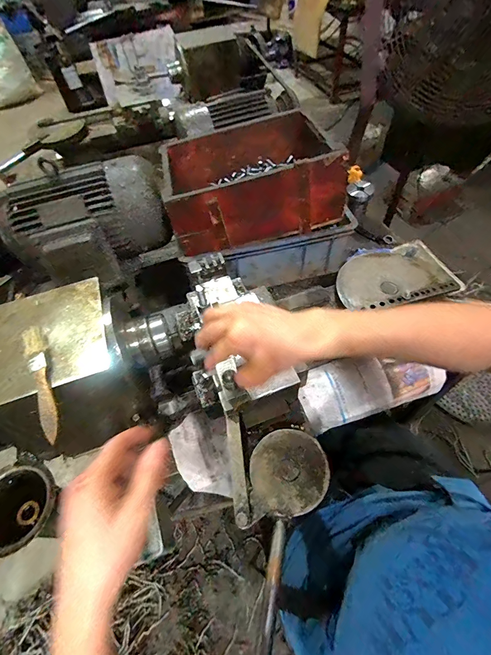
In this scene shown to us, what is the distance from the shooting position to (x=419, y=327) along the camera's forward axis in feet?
1.064

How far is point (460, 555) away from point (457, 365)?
6.51 inches

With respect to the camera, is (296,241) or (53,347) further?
(296,241)

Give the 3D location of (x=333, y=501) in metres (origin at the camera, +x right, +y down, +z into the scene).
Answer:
(0.152, 0.300, 0.554)

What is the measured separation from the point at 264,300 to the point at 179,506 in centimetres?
93.2

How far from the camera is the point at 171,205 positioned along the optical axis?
2.058 feet

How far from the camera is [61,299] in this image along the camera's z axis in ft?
1.399

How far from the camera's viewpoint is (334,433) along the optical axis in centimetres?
63.6

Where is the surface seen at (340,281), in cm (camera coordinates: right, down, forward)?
(18.2, -8.9, 61.7)

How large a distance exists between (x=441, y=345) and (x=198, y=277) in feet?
1.384

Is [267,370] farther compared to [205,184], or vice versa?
[205,184]

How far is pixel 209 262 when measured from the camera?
625mm

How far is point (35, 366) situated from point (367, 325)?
0.367m

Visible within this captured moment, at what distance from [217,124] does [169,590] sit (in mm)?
1435

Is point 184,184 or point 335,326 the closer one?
point 335,326

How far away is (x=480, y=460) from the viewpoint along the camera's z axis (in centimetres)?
124.7

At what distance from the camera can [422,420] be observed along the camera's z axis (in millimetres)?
1274

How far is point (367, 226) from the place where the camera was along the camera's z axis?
2.913 ft

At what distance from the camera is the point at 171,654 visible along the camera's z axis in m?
0.986

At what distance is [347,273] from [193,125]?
60.0 cm

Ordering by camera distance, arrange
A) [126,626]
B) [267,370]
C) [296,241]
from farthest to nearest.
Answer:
[126,626], [296,241], [267,370]

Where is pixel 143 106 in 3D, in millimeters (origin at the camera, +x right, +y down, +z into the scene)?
(-323, -701, 1018)

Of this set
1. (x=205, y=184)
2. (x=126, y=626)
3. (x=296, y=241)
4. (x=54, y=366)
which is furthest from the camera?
(x=126, y=626)
